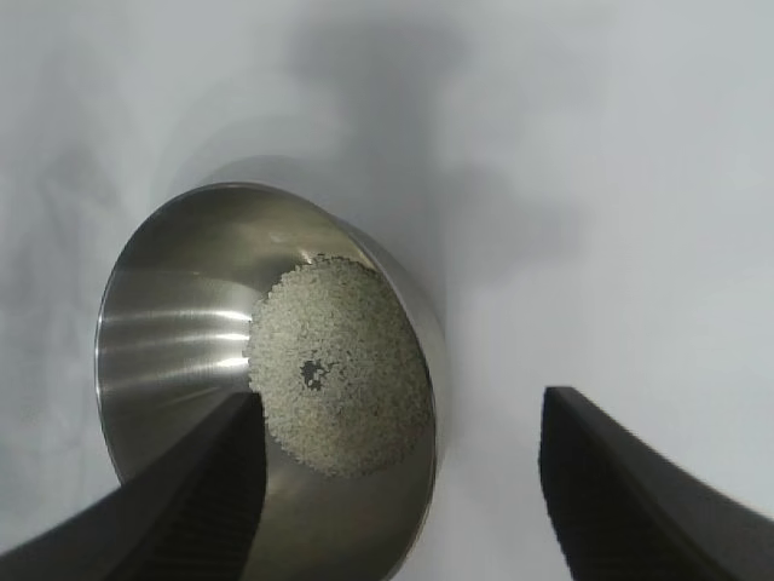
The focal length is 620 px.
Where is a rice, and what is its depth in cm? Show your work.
Position in the image: (336, 366)
Opposite edges: (296, 268), (375, 470)
Apparent span = sqrt((375 - 296)**2 + (470 - 268)**2) = 217 px
True span ~ 12.1 cm
Depth = focal length * true span / apparent span = 620 * 12.1 / 217 = 34.6 cm
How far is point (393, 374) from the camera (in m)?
0.336
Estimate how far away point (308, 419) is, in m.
0.357
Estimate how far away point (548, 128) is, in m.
0.305
